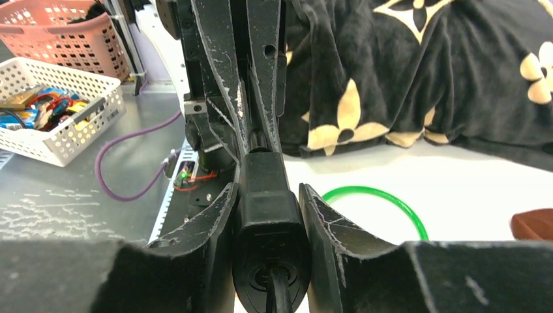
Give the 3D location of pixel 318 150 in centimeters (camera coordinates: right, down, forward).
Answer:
(8.5, -1.3, 55.0)

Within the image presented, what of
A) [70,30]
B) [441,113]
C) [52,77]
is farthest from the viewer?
[52,77]

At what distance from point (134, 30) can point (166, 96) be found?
6.51 inches

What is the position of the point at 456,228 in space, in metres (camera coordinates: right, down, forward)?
(0.293, 0.114, 0.451)

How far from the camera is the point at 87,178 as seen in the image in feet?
1.714

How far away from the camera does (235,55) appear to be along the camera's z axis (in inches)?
6.48

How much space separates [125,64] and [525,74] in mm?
877

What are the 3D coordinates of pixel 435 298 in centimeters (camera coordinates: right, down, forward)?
(1.9, 1.7, 3.3)

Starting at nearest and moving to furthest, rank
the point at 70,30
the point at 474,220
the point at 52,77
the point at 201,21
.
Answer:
1. the point at 201,21
2. the point at 474,220
3. the point at 70,30
4. the point at 52,77

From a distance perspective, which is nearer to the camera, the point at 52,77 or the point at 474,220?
the point at 474,220

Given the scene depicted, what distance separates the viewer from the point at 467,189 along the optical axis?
0.505 metres

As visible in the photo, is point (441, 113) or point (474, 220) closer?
point (474, 220)

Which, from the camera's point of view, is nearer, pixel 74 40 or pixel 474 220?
pixel 474 220

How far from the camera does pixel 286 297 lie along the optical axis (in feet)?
0.301

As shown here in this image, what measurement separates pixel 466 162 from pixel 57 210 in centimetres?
75.5

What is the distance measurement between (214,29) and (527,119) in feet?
1.944

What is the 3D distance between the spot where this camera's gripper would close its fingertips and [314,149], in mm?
407

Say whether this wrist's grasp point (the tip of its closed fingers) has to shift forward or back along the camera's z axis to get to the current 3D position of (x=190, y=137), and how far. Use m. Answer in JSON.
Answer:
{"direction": "forward", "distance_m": 0.301}

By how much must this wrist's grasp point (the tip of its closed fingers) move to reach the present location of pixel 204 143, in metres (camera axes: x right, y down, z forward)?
(-0.107, -0.039, 0.286)

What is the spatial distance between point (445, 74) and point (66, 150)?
697 millimetres

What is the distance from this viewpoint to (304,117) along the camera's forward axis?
50.3cm

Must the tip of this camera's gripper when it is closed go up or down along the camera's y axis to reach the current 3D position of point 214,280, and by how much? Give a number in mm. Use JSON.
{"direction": "down", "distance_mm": 18}

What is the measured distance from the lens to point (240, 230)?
94mm

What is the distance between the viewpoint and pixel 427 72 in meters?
0.472

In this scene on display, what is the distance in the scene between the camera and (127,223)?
45.5 centimetres

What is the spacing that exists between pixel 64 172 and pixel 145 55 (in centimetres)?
34.5

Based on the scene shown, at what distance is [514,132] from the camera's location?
0.515 m
